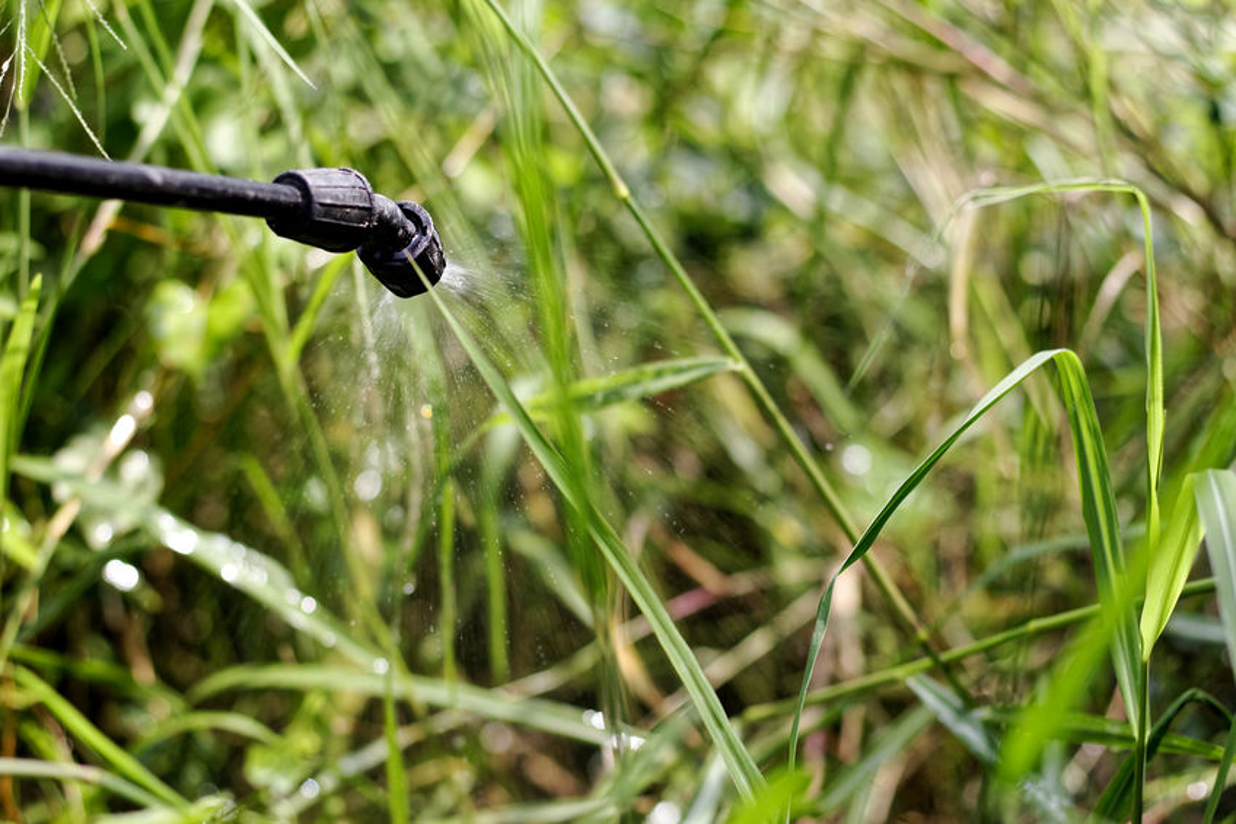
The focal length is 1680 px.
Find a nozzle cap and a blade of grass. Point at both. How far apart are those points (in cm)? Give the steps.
Nozzle cap: pixel (407, 255), depth ≈ 44.5 cm
Blade of grass: pixel (618, 565), depth ≈ 46.1 cm
Gap in the image plane ≈ 10.0 cm
Depth gap = 46.1 - 44.5 = 1.6 cm
Distance = √(gap in the image plane² + depth gap²) = √(10.0² + 1.6²) = 10.1 cm
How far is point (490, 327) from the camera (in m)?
0.578
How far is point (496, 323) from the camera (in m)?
0.580
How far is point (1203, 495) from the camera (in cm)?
43.2
